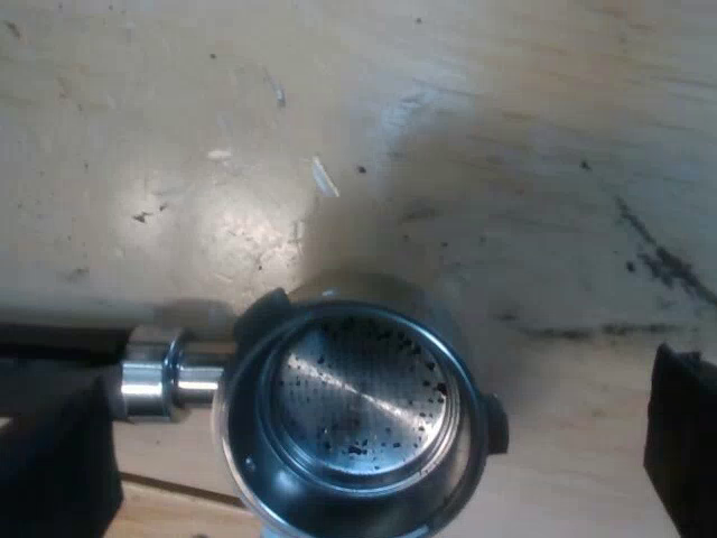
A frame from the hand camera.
Where along the depth axis is the basket at x=359, y=409, counting from the camera? Round it.
around 16 cm
need distance the basket at x=359, y=409 to the tabletop at x=224, y=167
Round it.
around 7 cm
How far off is the tabletop at x=224, y=167 from whoever took this picture? Round it.
around 18 cm
Depth reading at pixel x=438, y=427? Round it.
around 16 cm
Is pixel x=118, y=417 at a shallower depth than pixel x=250, y=350? True or false?
false
